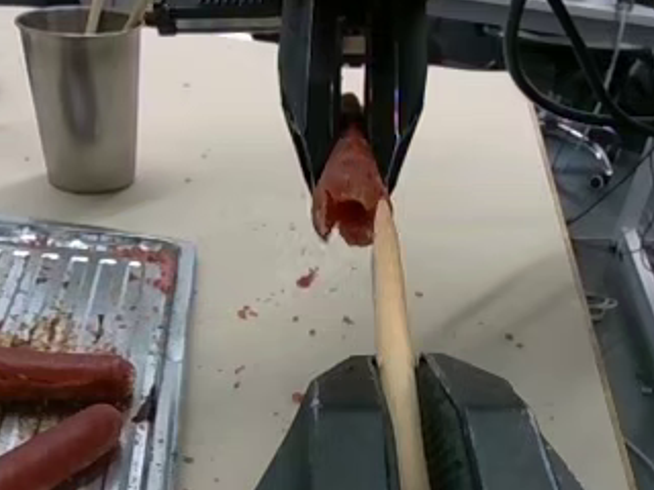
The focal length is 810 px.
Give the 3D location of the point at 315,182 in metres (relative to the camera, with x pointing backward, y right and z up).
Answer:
(-0.191, -0.003, 0.014)

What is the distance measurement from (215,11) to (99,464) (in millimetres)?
145

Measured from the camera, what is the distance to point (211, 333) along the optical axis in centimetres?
33.4

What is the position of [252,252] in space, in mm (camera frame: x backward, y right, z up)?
(-403, -37, -5)

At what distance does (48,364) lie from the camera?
27.7 centimetres

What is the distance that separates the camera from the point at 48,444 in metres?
0.240

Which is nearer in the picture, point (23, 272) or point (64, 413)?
point (64, 413)

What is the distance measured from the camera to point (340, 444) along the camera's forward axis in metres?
0.072

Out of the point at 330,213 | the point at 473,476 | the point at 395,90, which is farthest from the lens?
the point at 395,90

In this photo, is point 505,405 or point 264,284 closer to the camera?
point 505,405

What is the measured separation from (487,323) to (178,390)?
0.142 meters

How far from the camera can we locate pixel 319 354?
323 millimetres

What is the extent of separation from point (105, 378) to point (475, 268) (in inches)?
7.68

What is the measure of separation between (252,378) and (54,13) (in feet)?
0.859

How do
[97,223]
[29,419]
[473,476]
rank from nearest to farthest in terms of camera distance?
[473,476]
[29,419]
[97,223]

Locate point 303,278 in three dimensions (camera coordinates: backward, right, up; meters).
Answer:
(-0.381, -0.011, -0.017)

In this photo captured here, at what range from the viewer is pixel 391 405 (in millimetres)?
91

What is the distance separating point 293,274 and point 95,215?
119 mm

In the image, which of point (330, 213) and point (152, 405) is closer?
point (330, 213)

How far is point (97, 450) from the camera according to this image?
0.818 feet

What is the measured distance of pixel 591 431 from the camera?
292 millimetres

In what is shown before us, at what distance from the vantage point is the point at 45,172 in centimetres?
47.8

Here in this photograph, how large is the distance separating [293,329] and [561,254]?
0.161 metres
